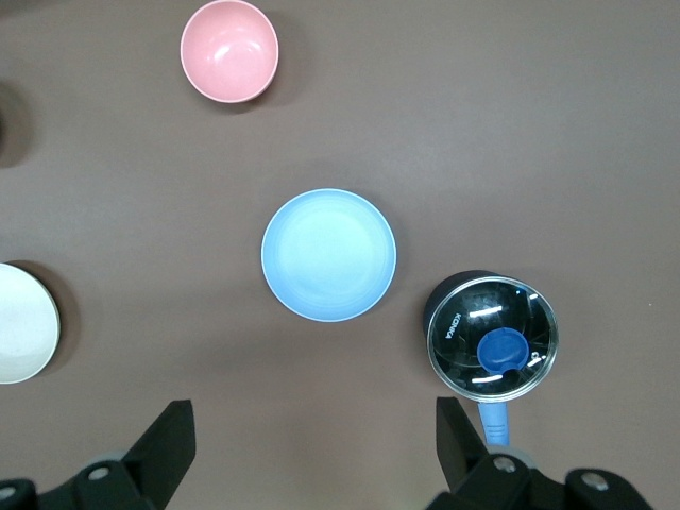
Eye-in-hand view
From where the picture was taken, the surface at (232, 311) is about 65.6 cm away.
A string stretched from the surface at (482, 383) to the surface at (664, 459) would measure 35.0 cm.
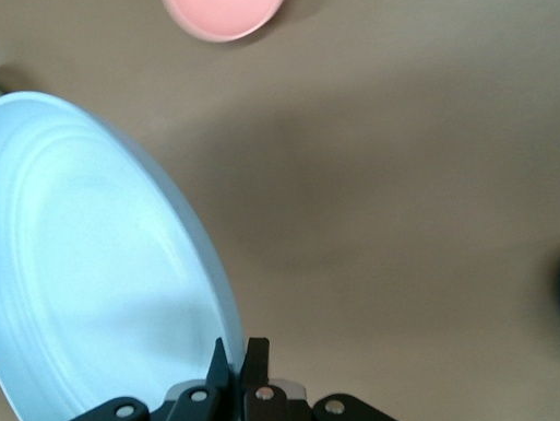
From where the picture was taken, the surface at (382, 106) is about 44.7 cm away.
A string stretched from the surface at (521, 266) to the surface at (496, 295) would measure 4.4 cm.
